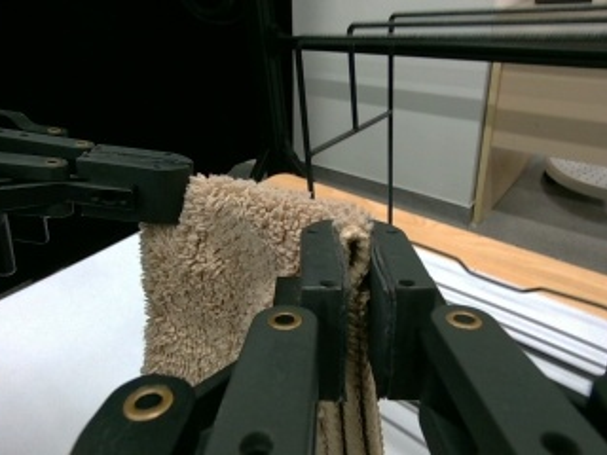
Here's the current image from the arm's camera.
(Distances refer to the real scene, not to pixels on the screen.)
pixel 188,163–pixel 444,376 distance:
5.2 in
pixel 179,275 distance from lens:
6.5 in
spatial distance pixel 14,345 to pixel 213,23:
52.2 in
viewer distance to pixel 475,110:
53.6 in
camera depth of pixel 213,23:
57.0 in
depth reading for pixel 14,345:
16.5 in
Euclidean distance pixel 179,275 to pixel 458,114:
56.2 in
